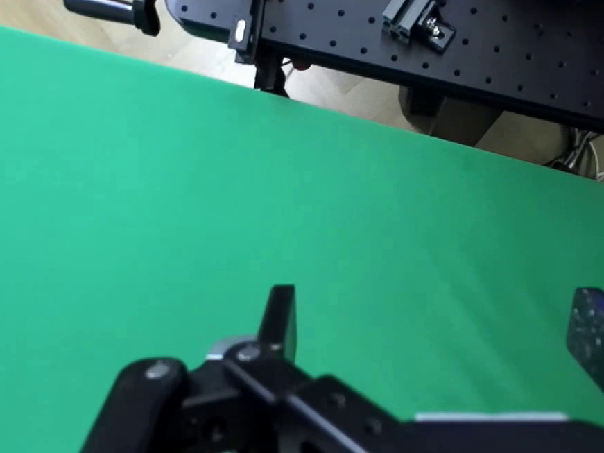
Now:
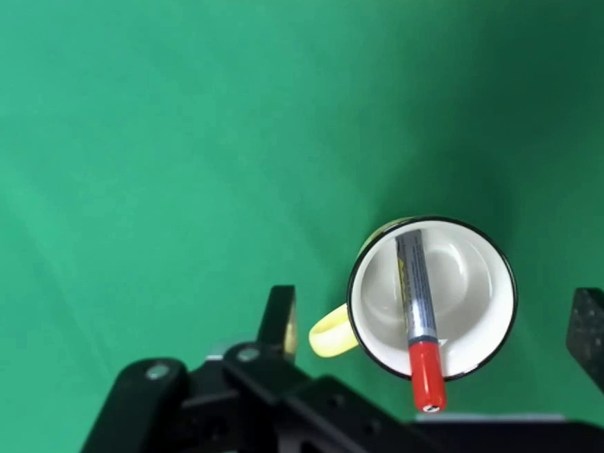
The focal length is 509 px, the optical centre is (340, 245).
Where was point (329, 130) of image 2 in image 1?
hidden
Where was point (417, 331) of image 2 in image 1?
out of view
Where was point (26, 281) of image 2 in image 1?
out of view
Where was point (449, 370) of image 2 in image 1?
out of view
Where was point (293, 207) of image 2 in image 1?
out of view
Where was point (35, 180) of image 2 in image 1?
out of view
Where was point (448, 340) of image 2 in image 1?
out of view
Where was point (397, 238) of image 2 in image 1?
out of view
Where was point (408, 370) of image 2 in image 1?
out of view
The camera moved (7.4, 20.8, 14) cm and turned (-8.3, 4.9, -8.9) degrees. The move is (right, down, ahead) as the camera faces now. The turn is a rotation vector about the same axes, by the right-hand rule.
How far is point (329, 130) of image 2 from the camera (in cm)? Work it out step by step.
In image 1: hidden, so can't triangulate
Estimated depth ~ 35.9 cm
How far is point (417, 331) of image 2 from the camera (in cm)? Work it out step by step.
In image 1: out of view, so can't triangulate
Estimated depth ~ 28.3 cm
